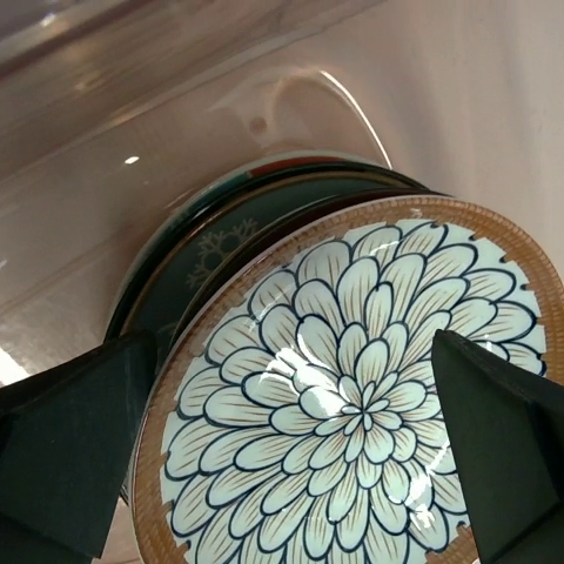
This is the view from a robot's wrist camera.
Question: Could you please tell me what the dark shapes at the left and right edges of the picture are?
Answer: They appear to be the dark fingers of the gripper.

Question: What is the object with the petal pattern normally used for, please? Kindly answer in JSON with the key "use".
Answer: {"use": "serving or holding food"}

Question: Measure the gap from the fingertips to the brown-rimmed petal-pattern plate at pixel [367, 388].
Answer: Distance is 7.1 cm.

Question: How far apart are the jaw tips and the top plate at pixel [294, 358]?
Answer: The gap is 3.7 cm.

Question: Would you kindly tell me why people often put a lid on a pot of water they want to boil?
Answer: A lid keeps the heat in, so the water boils sooner.

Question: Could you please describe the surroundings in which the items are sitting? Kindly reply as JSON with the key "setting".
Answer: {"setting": "what looks like a clear plastic bin or tray"}

